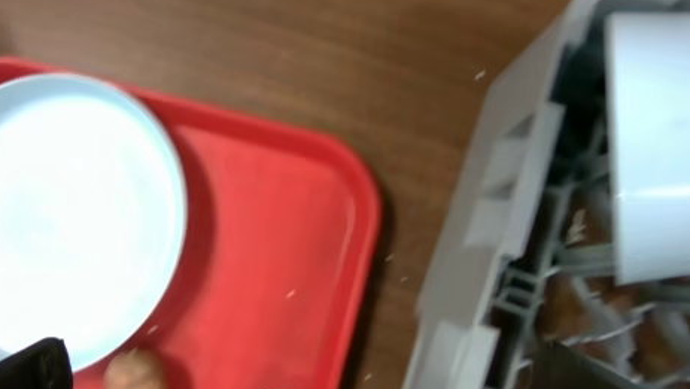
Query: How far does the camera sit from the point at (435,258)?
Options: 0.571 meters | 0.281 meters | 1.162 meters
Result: 0.281 meters
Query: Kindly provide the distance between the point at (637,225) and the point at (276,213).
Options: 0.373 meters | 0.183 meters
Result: 0.183 meters
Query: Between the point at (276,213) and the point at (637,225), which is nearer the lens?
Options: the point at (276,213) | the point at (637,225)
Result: the point at (637,225)
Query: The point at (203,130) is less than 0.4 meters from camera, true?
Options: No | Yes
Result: Yes
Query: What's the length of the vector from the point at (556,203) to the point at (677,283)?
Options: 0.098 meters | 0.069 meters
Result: 0.069 meters
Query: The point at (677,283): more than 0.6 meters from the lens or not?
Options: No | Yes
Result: No
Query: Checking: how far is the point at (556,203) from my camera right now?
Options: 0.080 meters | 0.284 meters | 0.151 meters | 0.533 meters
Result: 0.284 meters
